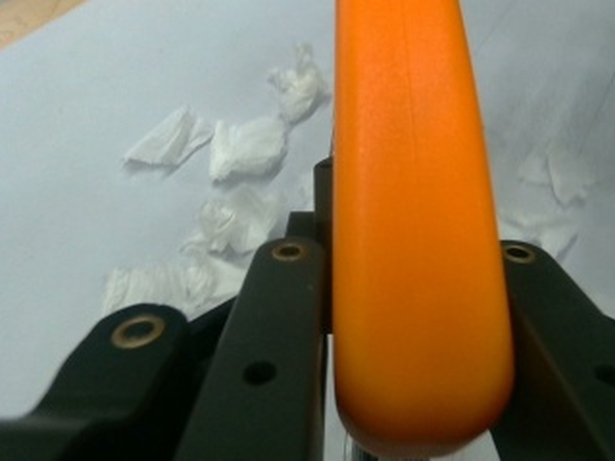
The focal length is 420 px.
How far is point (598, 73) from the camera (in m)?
0.290
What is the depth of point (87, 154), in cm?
25.1
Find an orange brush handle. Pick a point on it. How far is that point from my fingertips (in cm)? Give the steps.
Where the fingertips would meet: at (370, 212), depth ≈ 10.8 cm
Orange brush handle: at (423, 354), depth ≈ 6.4 cm
Ahead = object depth - fingertip depth = 6.4 - 10.8 = -4.4 cm
Right of the fingertips ≈ 0.6 cm
Down from the fingertips ≈ 2.4 cm
Distance = √(ahead² + right² + down²) = √((-4.4)² + 0.6² + 2.4²) = 5.0 cm
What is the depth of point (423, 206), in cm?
7.2
